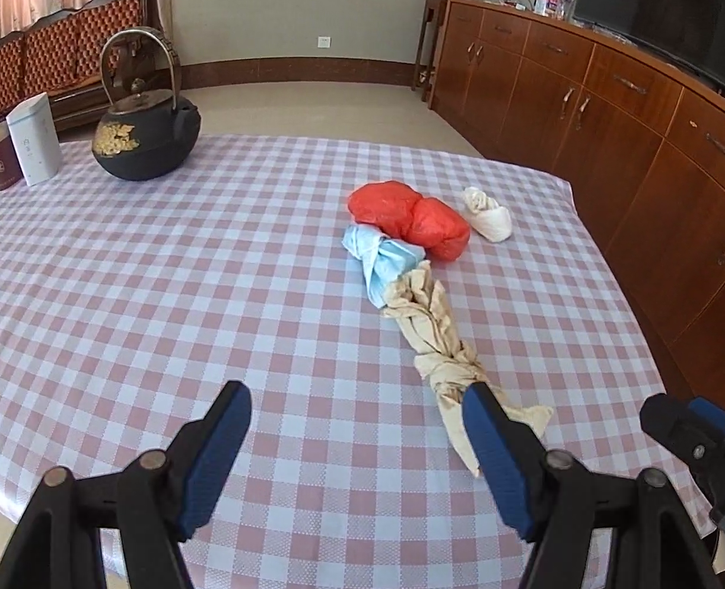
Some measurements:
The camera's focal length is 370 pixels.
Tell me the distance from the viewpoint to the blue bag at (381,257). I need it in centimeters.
Maybe 27.7 cm.
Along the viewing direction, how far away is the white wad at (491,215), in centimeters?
Close to 34.1 cm.
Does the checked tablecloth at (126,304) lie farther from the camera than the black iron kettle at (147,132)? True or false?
false
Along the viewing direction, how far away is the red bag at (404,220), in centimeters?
Somewhere near 28.6 cm.
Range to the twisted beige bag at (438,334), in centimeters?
Roughly 22.6 cm.
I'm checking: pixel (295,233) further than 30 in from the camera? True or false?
false
